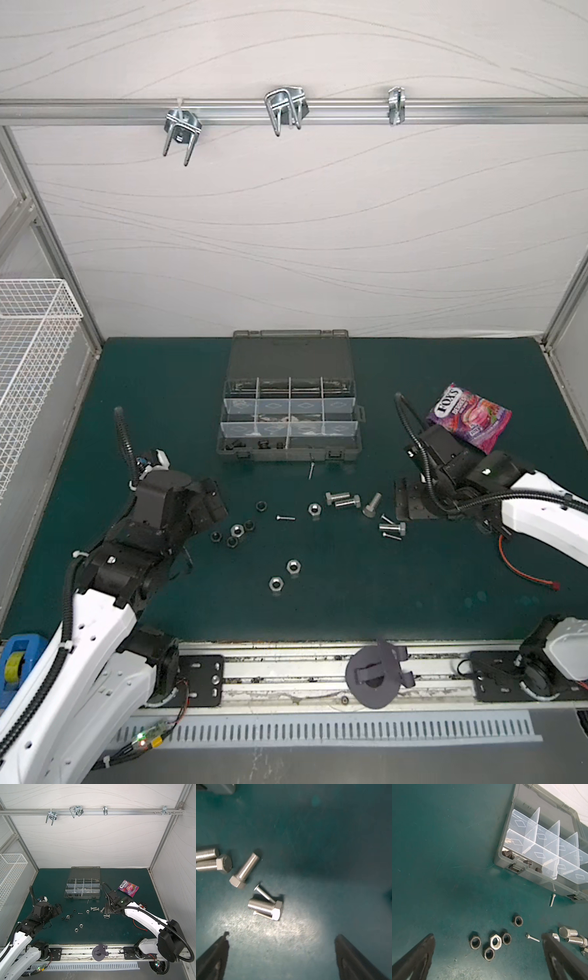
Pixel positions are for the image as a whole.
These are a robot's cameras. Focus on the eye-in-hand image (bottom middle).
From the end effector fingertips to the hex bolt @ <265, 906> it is 9.5 cm.
